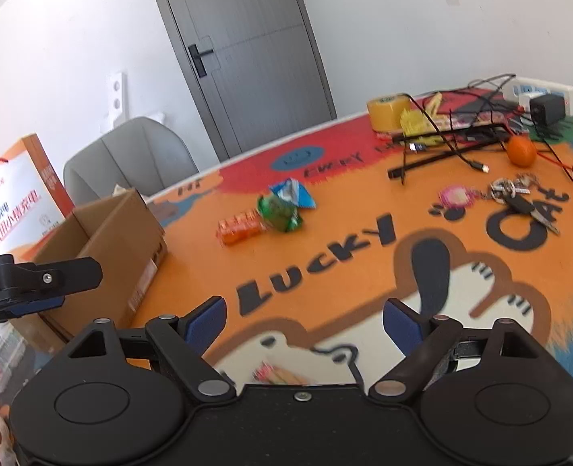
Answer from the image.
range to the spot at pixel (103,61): 4.7 feet
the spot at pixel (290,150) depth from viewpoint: 1.8 feet
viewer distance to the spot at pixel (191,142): 6.2 feet
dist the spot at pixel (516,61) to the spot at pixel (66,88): 7.6 feet
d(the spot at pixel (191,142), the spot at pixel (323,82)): 3.2 feet
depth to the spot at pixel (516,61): 1.5 feet
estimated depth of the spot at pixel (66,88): 4.7 feet
